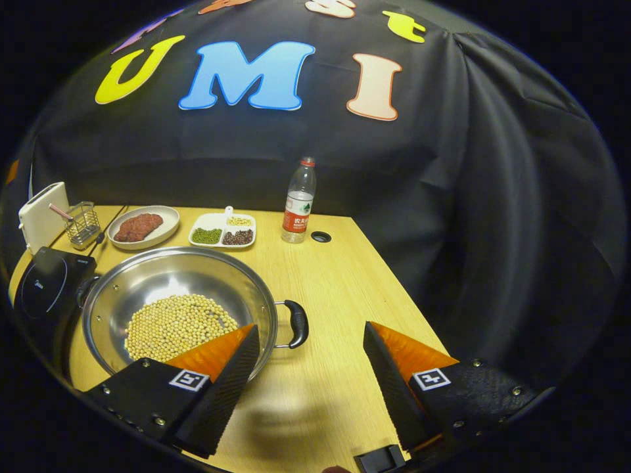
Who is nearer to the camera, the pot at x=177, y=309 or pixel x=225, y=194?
The pot at x=177, y=309.
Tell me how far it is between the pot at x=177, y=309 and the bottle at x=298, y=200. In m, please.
Approximately 0.341 meters.
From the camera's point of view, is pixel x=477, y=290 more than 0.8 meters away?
No.
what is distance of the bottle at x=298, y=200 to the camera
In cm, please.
Approximately 45.7 centimeters.
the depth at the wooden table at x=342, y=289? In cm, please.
Approximately 38.6 centimeters.
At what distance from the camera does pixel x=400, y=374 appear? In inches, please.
Approximately 2.9 inches.
